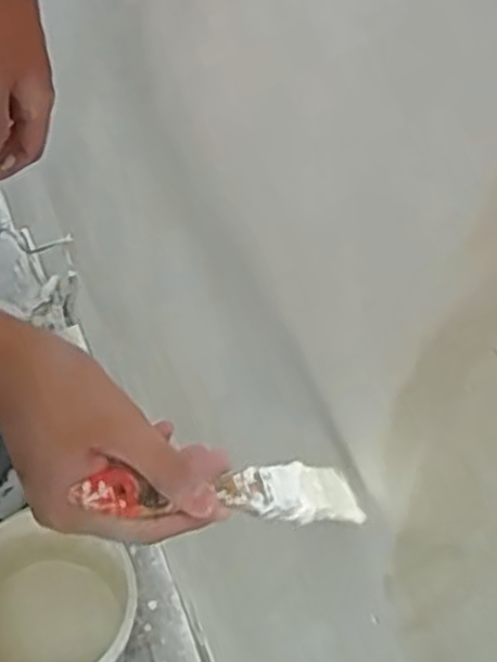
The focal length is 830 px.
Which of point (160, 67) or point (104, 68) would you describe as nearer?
point (160, 67)

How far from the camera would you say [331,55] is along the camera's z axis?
1.279ft

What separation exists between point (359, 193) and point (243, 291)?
0.194 m

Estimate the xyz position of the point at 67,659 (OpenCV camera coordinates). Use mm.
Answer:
(-209, 371, 963)

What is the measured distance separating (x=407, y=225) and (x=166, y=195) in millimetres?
344

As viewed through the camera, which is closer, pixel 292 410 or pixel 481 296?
pixel 481 296

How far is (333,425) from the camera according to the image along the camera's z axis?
516mm

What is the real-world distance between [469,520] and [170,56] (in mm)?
373

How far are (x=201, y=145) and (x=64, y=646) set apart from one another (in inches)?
25.67

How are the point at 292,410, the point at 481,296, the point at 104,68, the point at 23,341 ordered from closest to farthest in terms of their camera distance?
1. the point at 481,296
2. the point at 23,341
3. the point at 292,410
4. the point at 104,68

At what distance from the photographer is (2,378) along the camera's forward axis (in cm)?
38.1

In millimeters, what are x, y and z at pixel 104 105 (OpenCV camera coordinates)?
(-139, -219, 775)

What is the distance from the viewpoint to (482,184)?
0.324m

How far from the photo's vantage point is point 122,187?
80.9 cm

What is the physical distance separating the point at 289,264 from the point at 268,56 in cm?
12.5

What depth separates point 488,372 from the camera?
358mm

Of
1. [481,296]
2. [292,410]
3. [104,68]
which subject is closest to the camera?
[481,296]

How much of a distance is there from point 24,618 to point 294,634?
1.404 feet

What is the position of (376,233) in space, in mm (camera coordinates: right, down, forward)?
(60, -48, 403)

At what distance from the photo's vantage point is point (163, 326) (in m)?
0.805

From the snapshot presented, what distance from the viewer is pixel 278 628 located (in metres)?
0.721

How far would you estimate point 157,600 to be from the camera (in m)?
1.080

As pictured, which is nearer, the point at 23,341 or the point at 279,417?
the point at 23,341
